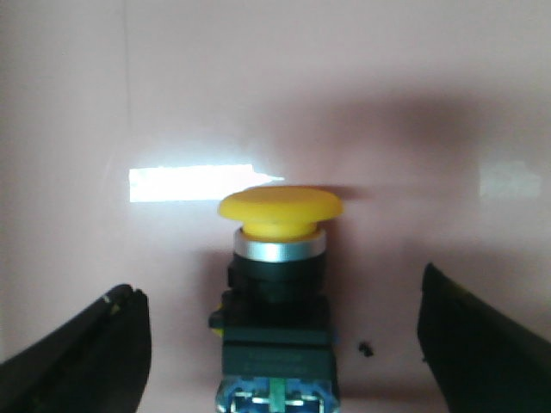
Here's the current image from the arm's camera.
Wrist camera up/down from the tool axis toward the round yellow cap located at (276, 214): up
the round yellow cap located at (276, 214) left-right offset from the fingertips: left 0.2 centimeters
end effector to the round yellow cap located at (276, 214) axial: 1.3 centimeters
